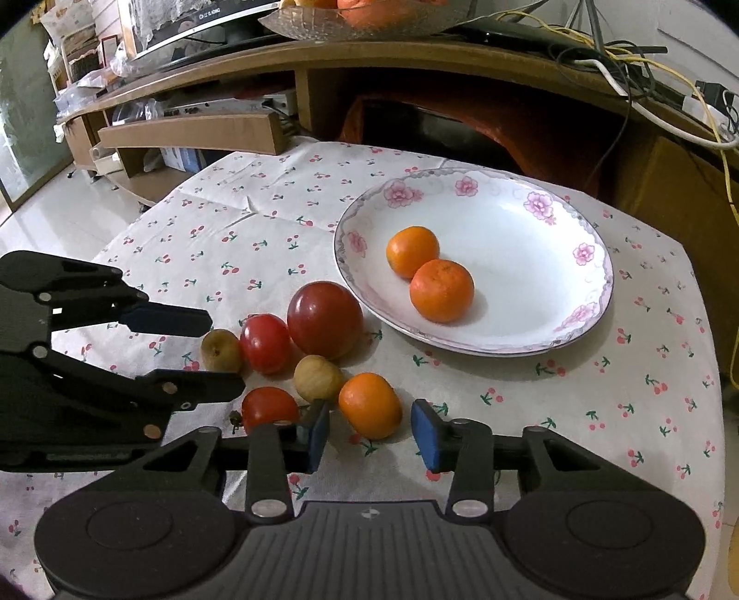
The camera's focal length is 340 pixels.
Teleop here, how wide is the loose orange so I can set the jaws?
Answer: 0.026 metres
